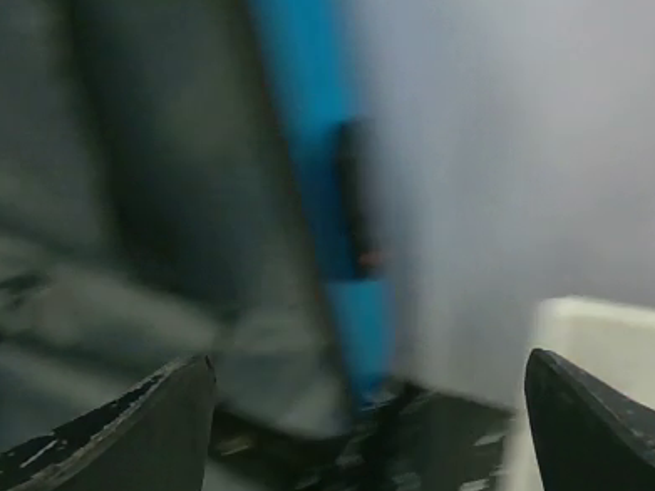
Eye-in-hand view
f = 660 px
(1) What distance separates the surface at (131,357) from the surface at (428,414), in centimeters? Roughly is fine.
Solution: Estimated: 25 cm.
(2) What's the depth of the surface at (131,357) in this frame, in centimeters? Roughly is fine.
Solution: Somewhere near 52 cm.
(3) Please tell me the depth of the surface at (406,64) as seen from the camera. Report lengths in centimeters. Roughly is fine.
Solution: Maybe 33 cm.
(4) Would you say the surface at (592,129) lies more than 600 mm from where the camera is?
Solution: no
